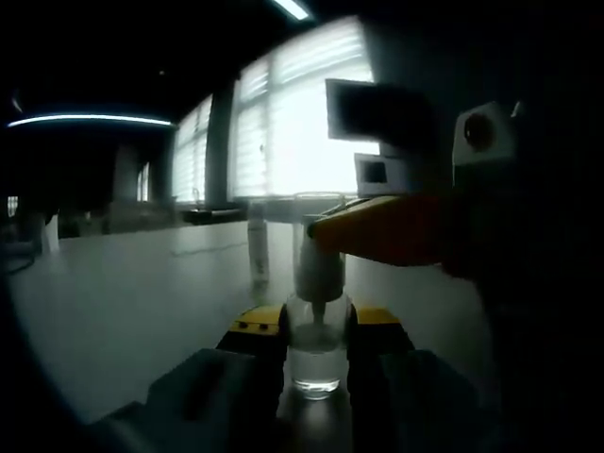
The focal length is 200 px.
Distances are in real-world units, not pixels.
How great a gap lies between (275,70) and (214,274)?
7.301 ft

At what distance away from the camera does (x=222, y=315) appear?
0.188 metres

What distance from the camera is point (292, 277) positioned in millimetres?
316

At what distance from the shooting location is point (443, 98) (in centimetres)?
75.3

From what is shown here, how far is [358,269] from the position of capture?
13.53 inches

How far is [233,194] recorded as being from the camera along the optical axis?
224.5 centimetres

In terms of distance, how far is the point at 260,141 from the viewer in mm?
1927

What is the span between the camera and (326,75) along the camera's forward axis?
1383 mm

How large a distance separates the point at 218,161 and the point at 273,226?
1.806 meters

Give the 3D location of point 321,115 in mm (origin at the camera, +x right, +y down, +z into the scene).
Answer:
(152, -832, 1462)

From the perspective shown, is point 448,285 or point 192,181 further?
point 192,181

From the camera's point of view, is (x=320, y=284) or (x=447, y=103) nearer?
(x=320, y=284)

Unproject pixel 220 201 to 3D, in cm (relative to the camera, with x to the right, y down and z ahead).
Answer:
(-103.7, -22.8, 240.4)

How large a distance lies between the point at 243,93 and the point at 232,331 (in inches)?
105.74

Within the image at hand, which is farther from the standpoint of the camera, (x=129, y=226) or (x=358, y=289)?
(x=129, y=226)

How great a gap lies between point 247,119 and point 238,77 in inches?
33.13

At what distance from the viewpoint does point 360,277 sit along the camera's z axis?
298mm
